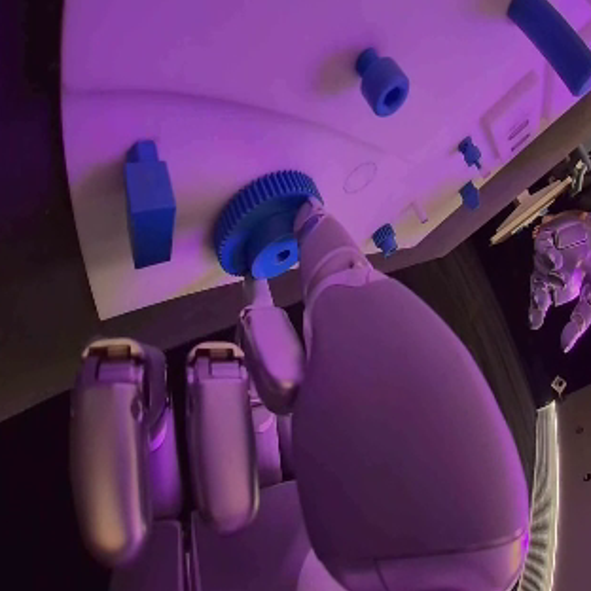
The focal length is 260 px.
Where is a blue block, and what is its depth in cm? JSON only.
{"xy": [150, 199], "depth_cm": 5.5}
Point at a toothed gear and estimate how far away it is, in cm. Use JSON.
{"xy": [266, 222], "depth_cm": 11.1}
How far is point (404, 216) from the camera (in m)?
0.24
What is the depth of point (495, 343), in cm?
172.4
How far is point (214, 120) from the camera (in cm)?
6.9
